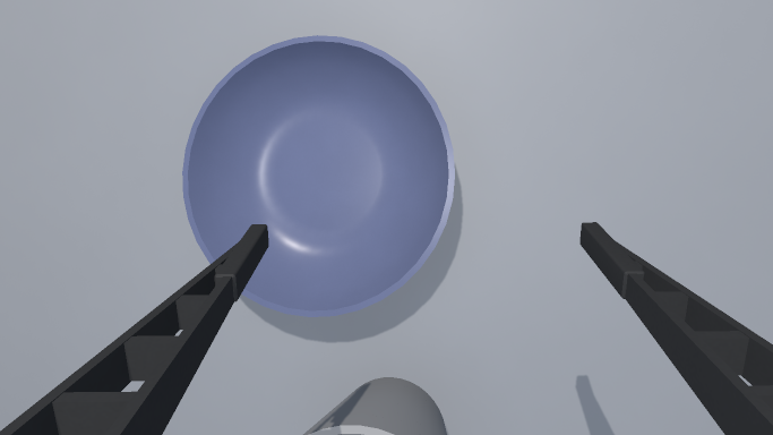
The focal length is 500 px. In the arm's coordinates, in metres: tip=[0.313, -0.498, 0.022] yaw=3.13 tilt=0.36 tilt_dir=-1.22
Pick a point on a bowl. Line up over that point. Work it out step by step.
Bowl: at (320, 173)
Going straight down, the gripper lands at: (442, 216)
Error right in the image: about -0.068 m
Error up in the image: about 0.022 m
Image right, in the arm's axes = (cos(yaw), sin(yaw)) = (cos(3.13), sin(3.13)) = (-1.000, 0.012)
Image up, in the arm's axes = (-sin(yaw), cos(yaw)) = (-0.012, -1.000)
Move = error right * image right + error up * image up = -0.068 * (-1.000, 0.012) + 0.022 * (-0.012, -1.000) = (0.068, -0.023) m
Goal = tip + move = (0.313, -0.498) + (0.068, -0.023) = (0.381, -0.521) m
Distance to move = sqrt(0.068^2 + (-0.023)^2) = 0.072 m
Lined up already (within 0.02 m)? 0.072 >= 0.02, so no
